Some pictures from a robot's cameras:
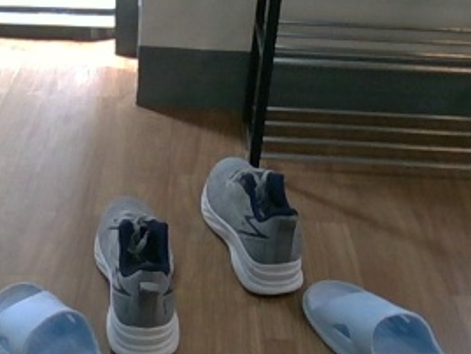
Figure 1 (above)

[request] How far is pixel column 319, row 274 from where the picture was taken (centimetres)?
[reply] ~96.1 centimeters.
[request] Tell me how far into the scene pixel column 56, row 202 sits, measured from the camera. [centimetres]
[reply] ~107.7 centimeters.
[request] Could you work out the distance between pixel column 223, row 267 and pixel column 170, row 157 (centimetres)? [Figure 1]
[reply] ~32.6 centimeters.
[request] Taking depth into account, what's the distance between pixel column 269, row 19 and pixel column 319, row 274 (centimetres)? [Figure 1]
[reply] ~37.5 centimeters.
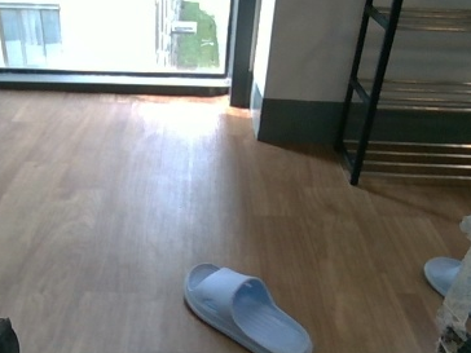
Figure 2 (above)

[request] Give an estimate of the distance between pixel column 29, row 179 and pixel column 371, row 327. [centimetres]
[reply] ~80.6 centimeters.
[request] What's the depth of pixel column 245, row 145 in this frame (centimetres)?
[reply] ~139.5 centimeters.
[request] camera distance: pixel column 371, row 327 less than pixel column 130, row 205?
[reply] Yes.
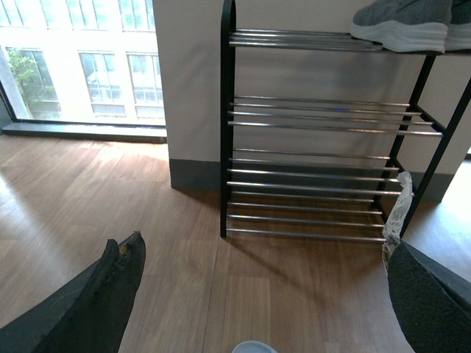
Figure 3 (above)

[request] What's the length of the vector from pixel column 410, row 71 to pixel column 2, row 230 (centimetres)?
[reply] ~119.6 centimeters.
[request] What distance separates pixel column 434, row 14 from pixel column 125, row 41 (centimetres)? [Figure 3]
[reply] ~121.3 centimeters.
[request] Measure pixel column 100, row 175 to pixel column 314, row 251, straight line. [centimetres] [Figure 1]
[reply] ~38.4 centimeters.
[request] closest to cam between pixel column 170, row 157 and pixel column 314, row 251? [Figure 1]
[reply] Pixel column 314, row 251.
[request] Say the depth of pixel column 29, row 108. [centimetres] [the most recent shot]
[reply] ~148.8 centimeters.
